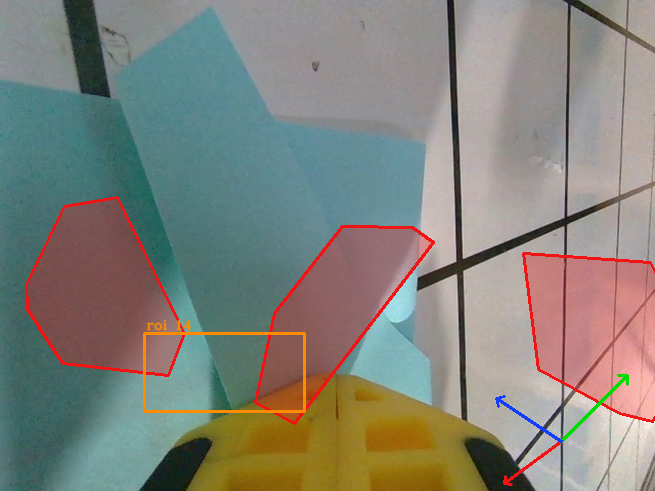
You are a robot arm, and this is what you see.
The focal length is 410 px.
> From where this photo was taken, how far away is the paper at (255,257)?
Approx. 7.7 centimetres.
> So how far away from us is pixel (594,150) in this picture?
Approx. 22.1 centimetres.
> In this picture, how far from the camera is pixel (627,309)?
Approx. 30.4 centimetres.
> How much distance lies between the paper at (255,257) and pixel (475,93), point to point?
Approx. 9.7 centimetres.
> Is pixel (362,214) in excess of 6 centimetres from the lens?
Yes.
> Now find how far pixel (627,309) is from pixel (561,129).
Approx. 19.9 centimetres.
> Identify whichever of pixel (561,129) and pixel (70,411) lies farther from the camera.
Pixel (561,129).
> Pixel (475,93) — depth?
Approx. 13.1 centimetres.
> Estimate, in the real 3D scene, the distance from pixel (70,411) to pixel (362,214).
Approx. 6.9 centimetres.
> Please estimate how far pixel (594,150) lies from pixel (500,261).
Approx. 12.2 centimetres.
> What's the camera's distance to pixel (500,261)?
Approx. 15.3 centimetres.
